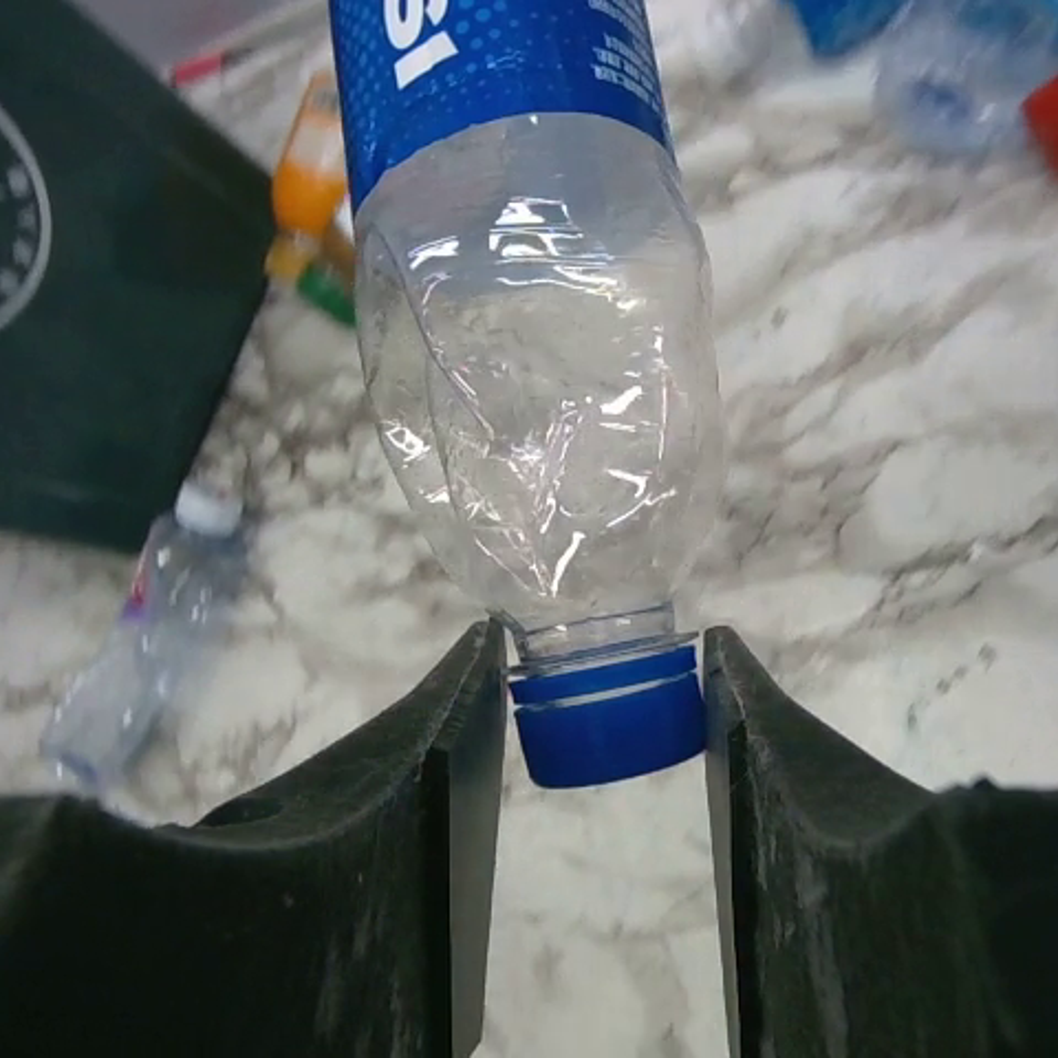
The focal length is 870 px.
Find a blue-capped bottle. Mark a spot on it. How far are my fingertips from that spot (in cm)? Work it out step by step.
Where the fingertips would meet: pixel (616, 649), depth ~ 14.9 cm
Blue-capped bottle: pixel (534, 281), depth ~ 13.5 cm
Ahead = object depth - fingertip depth = 13.5 - 14.9 = -1.4 cm
Right of the fingertips ~ -1.2 cm
Down from the fingertips ~ -5.9 cm
Total distance = sqrt(ahead**2 + right**2 + down**2) = sqrt((-1.4)**2 + (-1.2)**2 + (-5.9)**2) = 6.2 cm
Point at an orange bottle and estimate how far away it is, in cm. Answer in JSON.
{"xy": [307, 181], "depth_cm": 47.1}
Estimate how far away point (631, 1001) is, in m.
0.33
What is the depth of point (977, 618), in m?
0.31
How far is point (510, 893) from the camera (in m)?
0.36
